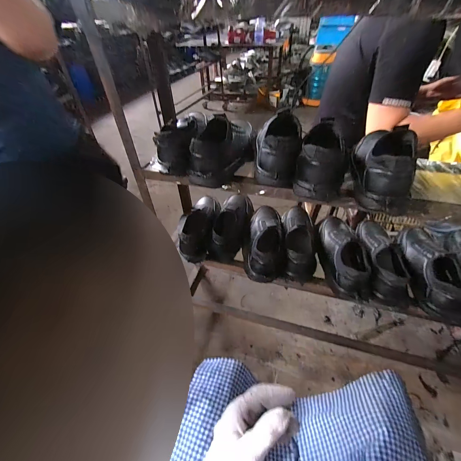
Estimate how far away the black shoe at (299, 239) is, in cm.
74.7
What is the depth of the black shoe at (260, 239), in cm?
74.8
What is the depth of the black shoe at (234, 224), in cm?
80.5
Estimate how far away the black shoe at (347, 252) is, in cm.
70.7
